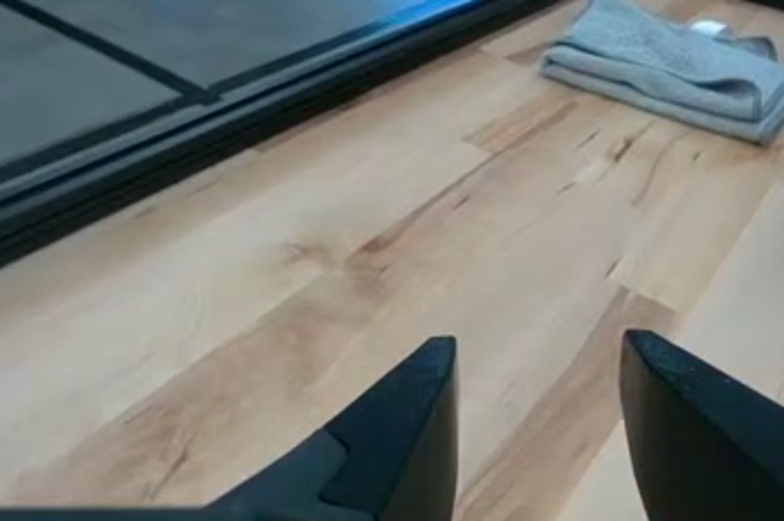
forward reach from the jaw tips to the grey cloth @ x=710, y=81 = 37.2 centimetres.
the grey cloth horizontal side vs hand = Right.
